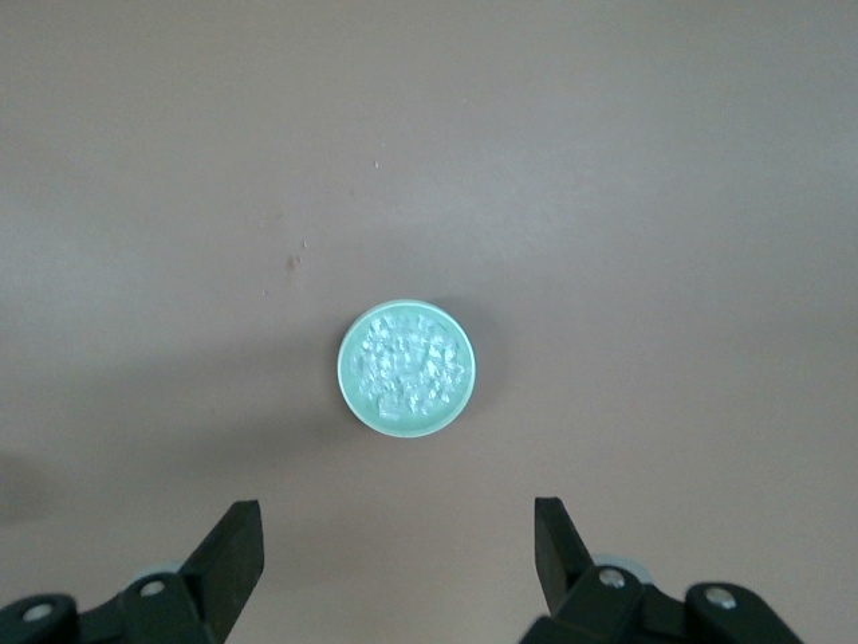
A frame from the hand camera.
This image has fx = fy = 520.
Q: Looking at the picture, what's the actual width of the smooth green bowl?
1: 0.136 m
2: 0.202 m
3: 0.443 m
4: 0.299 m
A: 1
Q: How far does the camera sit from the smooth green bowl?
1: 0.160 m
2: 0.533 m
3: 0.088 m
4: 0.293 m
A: 2
